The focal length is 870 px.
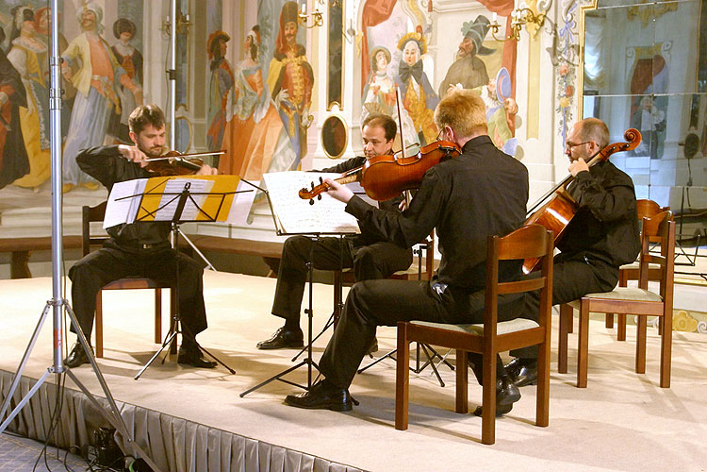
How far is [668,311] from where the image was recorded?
4418 millimetres

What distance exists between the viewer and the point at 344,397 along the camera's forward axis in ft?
12.8

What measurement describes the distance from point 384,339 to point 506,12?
3065 millimetres

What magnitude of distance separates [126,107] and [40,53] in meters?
1.05

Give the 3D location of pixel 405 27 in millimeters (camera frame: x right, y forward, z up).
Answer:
(470, 7793, 1866)

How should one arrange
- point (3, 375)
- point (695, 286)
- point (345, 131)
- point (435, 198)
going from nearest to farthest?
point (435, 198), point (3, 375), point (695, 286), point (345, 131)

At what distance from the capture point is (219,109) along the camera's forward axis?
376 inches

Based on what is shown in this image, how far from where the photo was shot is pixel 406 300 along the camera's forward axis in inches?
144

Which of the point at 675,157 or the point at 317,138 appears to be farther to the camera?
the point at 317,138

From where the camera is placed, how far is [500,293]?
133 inches

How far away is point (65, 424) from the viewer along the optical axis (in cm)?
431

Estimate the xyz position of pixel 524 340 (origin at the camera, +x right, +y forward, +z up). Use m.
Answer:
(0.71, 3.58, -0.43)

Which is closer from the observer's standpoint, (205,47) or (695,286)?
(695,286)

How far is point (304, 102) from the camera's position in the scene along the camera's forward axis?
28.6 ft

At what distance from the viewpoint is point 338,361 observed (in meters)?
3.77

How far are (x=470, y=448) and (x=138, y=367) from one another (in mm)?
2140

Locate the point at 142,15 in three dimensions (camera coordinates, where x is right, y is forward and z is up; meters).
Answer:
(-2.26, 9.33, 2.36)

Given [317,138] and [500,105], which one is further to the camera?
[317,138]

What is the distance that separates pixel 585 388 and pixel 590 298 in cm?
45

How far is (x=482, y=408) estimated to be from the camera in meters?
3.56

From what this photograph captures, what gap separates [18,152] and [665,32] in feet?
19.9

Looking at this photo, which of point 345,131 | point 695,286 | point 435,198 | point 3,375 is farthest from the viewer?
point 345,131

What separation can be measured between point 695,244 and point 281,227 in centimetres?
358
